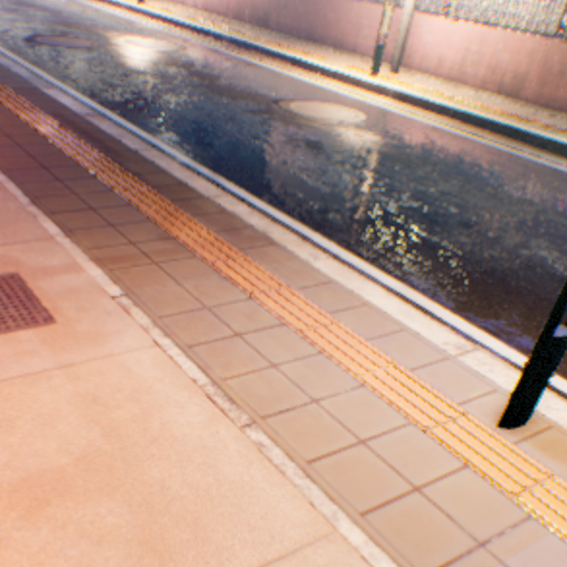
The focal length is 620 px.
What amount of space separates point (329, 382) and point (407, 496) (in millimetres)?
843

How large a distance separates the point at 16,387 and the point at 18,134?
174 inches

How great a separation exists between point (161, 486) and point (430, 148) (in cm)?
799

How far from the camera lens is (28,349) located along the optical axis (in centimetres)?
307

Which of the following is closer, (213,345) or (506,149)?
(213,345)

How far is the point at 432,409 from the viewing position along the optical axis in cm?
316

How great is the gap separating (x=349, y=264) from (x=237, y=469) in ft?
9.81

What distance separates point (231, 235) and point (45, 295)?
5.47ft

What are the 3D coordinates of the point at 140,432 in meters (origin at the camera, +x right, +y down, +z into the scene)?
(-0.64, 0.66, 2.63)

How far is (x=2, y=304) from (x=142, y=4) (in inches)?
730

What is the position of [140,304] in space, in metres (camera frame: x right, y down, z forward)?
(-0.86, 0.15, 3.67)

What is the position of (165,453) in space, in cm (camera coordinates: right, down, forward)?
(-51, 73, 253)

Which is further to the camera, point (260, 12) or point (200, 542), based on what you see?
point (260, 12)

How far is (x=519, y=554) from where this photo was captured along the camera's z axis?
2.34 m

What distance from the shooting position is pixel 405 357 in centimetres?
360

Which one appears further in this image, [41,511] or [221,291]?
[221,291]

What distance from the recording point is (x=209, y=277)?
13.6 feet

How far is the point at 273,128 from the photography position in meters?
9.22

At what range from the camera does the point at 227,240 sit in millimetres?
4763

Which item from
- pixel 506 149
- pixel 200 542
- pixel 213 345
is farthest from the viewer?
pixel 506 149

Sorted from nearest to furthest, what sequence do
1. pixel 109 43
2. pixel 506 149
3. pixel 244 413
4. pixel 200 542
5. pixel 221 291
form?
pixel 200 542 < pixel 244 413 < pixel 221 291 < pixel 506 149 < pixel 109 43

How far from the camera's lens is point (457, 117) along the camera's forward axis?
11.3m

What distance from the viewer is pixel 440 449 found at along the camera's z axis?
2865 millimetres
